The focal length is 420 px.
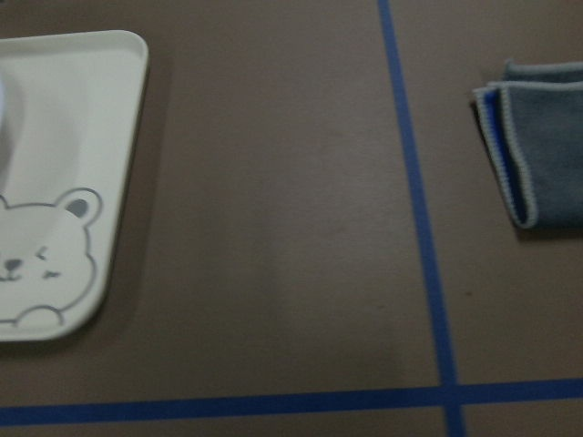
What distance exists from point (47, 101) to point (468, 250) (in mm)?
347

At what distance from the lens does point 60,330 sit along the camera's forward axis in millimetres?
255

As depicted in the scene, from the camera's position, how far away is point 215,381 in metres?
0.245

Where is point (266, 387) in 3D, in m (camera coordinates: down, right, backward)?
(0.098, -0.015, -0.242)

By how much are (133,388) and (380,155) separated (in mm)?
222

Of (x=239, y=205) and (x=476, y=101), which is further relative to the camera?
(x=476, y=101)

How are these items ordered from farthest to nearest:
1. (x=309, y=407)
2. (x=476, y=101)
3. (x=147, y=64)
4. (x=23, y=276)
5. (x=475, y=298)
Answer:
(x=147, y=64), (x=476, y=101), (x=23, y=276), (x=475, y=298), (x=309, y=407)

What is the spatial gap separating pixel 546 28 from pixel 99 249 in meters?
0.394

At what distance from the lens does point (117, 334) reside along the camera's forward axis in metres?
0.261

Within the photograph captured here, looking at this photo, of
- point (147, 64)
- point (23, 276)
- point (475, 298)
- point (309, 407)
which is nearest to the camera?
point (309, 407)

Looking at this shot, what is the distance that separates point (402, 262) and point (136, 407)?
0.181m

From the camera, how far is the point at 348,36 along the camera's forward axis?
36.3cm

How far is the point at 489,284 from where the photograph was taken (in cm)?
26.0

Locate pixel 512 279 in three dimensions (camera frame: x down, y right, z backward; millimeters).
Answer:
(38, 136, -261)

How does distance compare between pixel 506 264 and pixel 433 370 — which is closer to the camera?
pixel 433 370

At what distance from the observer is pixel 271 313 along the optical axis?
0.261 m

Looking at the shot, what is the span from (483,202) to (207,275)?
0.191 m

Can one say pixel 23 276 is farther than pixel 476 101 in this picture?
No

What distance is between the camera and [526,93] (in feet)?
1.000

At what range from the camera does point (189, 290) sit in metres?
0.270

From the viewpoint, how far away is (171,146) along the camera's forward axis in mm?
322

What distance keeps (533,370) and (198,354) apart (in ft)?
0.634

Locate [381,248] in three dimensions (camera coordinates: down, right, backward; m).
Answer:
(0.021, 0.058, -0.275)
